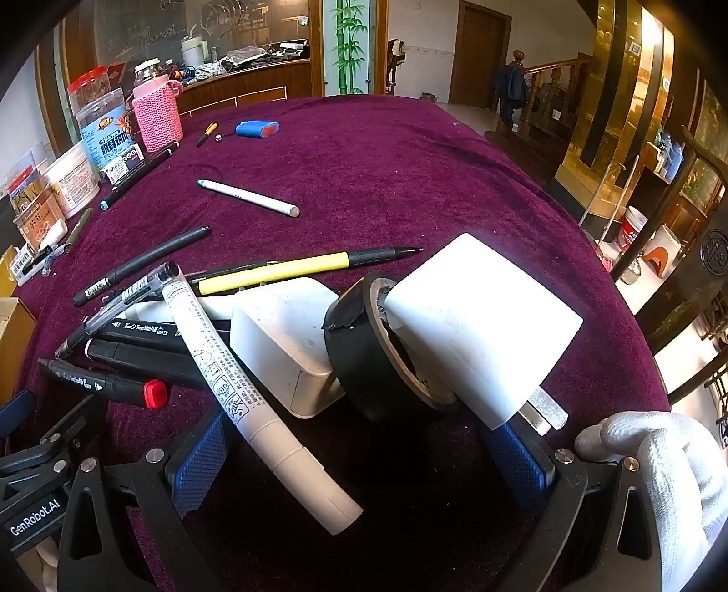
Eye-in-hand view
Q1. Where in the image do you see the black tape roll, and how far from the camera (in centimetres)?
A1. (373, 355), 7.5 centimetres

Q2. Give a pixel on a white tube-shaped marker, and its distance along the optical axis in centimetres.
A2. (255, 410), 8.6 centimetres

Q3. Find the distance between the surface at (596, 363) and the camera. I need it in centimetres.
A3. About 11.9 centimetres

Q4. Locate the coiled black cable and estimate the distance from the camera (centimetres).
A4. Not in the image

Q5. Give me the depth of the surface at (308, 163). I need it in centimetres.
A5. About 24.9 centimetres

